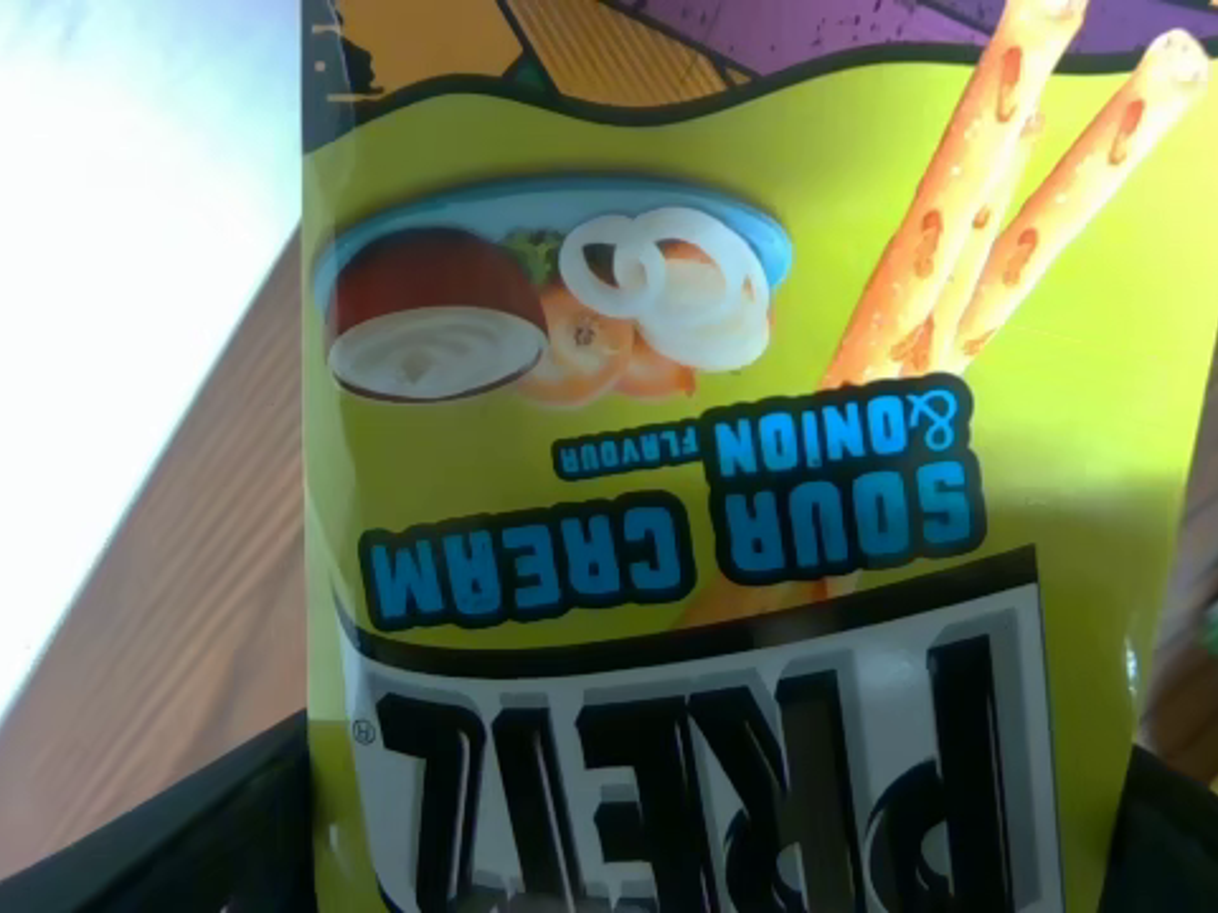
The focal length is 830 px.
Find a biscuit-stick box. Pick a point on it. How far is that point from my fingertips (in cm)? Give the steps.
Where the fingertips would meet: at (676, 749), depth ≈ 9.5 cm
Biscuit-stick box: at (767, 262), depth ≈ 7.2 cm
Forward = object depth − fingertip depth = 7.2 − 9.5 = -2.3 cm
Right of the fingertips ≈ 0.8 cm
Down from the fingertips ≈ -5.1 cm
Straight-line distance = √(forward² + right² + down²) = √((-2.3)² + 0.8² + (-5.1)²) = 5.7 cm
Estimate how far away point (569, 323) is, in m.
0.073
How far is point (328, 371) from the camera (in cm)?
7.6
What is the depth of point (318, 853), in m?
0.075
